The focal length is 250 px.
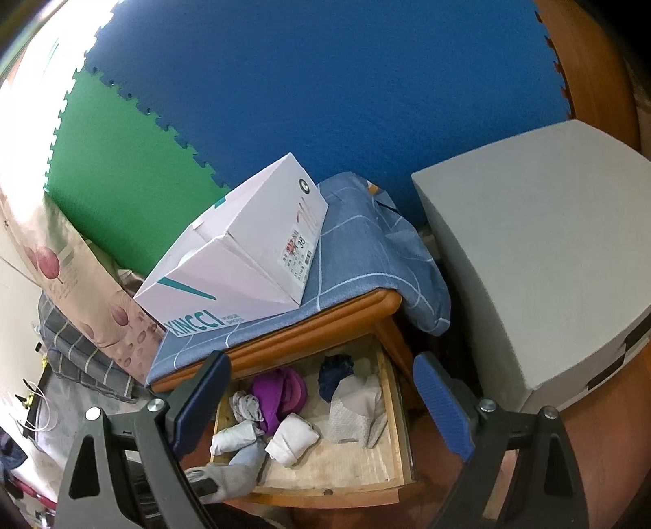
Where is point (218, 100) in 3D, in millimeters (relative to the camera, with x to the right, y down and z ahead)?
(-227, -401, 412)

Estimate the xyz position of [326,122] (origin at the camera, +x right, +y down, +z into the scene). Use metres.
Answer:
(0.012, -0.341, 0.461)

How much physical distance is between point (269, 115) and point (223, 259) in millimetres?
405

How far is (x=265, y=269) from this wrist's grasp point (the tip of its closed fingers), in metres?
0.133

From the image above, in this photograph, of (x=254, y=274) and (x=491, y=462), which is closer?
(x=491, y=462)

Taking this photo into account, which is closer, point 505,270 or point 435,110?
point 505,270

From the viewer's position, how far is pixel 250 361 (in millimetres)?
282

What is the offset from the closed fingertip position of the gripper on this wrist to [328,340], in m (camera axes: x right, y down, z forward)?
(0.006, 0.025, 0.124)

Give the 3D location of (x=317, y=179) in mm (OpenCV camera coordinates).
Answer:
(-8, -242, 560)

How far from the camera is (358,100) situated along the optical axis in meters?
0.418

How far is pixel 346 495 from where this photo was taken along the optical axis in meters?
0.221

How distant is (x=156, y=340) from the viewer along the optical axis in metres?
0.742

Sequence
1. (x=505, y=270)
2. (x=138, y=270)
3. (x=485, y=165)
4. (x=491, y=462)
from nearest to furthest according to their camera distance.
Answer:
(x=491, y=462) < (x=505, y=270) < (x=485, y=165) < (x=138, y=270)

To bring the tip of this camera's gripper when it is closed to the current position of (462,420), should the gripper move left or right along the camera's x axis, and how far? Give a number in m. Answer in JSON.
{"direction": "right", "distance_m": 0.046}

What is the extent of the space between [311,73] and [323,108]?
85mm

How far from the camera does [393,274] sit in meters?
0.243

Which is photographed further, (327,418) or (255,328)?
(327,418)

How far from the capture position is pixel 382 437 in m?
0.322

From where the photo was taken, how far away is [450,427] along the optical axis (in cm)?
7.1

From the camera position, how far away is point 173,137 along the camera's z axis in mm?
469

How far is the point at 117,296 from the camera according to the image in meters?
0.675

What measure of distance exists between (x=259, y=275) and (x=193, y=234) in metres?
0.352

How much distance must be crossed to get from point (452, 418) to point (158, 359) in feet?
1.586

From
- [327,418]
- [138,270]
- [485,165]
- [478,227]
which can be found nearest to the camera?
[478,227]

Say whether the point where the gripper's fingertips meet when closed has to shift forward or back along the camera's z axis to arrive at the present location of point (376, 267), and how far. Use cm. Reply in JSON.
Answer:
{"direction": "forward", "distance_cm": 11.8}

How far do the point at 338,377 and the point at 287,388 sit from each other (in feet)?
0.338

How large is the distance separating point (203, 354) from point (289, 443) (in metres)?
0.209
